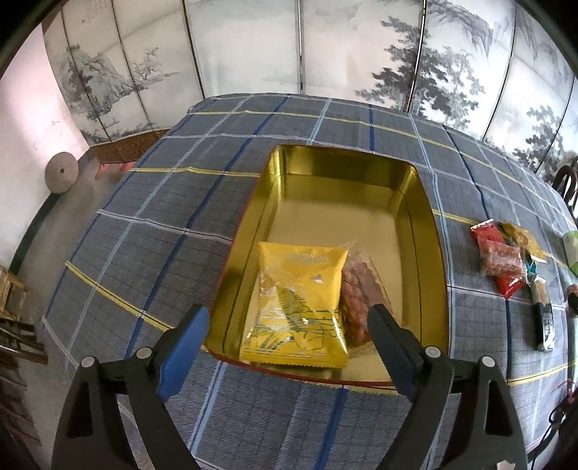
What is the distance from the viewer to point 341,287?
0.175 m

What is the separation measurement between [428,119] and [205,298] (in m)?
1.114

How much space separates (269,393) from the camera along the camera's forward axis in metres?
0.153

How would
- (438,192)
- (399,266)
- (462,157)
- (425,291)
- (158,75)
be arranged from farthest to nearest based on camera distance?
(158,75)
(462,157)
(438,192)
(399,266)
(425,291)

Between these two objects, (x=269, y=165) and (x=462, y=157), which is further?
(x=462, y=157)

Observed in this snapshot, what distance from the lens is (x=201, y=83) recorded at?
83.3cm

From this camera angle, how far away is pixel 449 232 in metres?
0.231

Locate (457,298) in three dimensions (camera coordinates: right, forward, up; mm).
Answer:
(183, 185, -56)

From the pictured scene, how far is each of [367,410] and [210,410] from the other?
131mm

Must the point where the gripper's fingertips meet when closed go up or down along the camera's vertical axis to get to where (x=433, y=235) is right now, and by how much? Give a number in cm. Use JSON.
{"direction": "up", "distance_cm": 4.4}

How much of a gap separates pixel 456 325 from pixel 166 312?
29.4cm

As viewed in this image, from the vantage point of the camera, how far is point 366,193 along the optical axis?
0.882 ft

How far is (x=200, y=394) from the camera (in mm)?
150

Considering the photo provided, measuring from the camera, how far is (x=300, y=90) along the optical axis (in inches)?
33.63

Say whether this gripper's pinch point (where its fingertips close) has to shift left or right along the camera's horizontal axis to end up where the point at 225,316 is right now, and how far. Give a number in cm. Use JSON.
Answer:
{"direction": "left", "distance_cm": 5.0}

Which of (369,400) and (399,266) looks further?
(399,266)

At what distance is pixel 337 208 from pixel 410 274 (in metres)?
0.113

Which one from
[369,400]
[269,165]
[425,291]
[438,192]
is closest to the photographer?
[369,400]

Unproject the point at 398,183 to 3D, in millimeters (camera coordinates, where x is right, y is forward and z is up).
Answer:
(144, 258, 81)

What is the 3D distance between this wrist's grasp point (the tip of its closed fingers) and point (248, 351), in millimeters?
46

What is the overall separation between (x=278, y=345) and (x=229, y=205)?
0.599 feet

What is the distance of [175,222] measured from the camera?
25.6 centimetres

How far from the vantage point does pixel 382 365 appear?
16.0 cm

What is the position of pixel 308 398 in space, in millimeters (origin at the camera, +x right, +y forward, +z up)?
(16, 149, -124)

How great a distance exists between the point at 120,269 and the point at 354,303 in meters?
0.269

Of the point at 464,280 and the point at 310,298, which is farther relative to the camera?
the point at 464,280

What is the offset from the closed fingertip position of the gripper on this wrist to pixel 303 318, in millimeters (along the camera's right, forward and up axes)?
(10, 15, -14)
